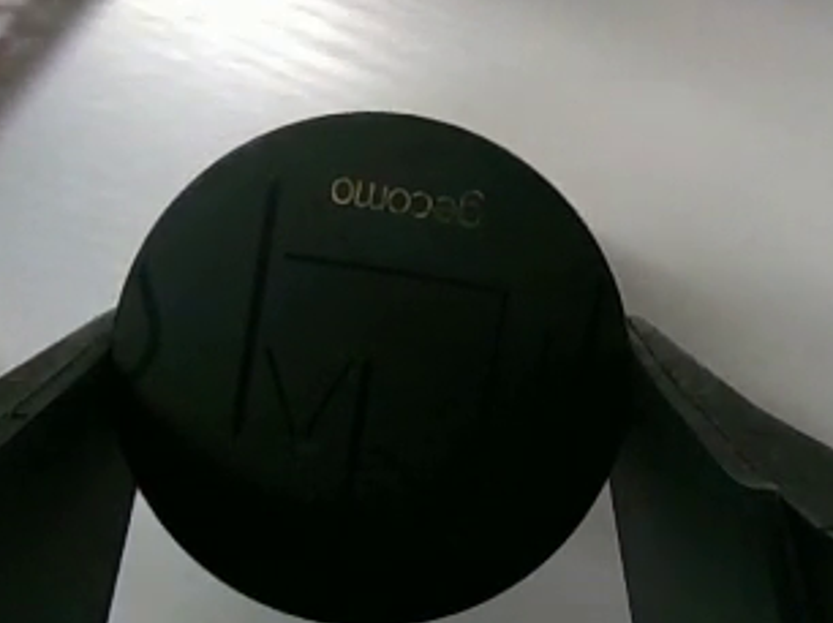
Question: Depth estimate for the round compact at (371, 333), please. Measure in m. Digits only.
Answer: 0.119

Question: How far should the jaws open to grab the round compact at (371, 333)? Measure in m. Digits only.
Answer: 0.057

